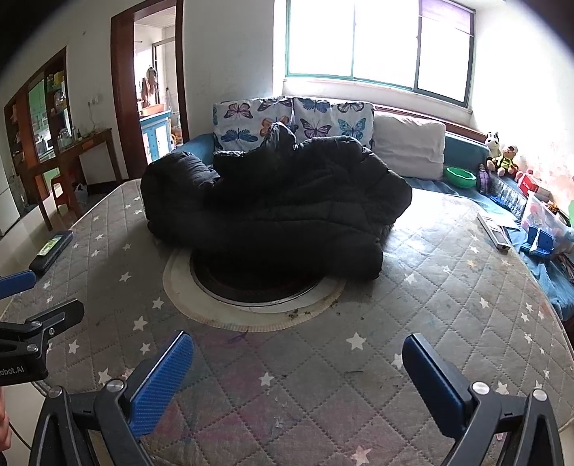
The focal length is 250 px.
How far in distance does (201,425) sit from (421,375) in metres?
0.183

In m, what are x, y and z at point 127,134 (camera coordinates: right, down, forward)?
(-1.415, -0.918, 1.774)

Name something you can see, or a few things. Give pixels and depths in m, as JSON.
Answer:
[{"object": "grey quilted star cover", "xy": [437, 312], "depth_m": 0.252}, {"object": "bulky black padded coat", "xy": [270, 206], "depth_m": 0.321}]

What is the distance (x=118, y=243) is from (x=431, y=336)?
1.645 ft

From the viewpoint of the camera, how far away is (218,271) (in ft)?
1.046

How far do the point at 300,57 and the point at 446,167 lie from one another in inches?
57.64

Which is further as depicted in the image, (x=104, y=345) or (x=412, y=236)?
(x=412, y=236)

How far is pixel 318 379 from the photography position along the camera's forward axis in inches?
7.68

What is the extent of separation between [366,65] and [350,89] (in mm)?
315

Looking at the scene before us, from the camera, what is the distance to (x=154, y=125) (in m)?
2.318

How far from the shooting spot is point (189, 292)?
28.7cm

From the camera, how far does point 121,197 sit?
543 mm

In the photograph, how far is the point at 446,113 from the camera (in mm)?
1753

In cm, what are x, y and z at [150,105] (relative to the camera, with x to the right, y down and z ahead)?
(-174.7, -167.8, 254.8)

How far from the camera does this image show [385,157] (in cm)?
143.1

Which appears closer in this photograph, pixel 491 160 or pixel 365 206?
pixel 365 206

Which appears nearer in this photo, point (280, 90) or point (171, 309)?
point (171, 309)
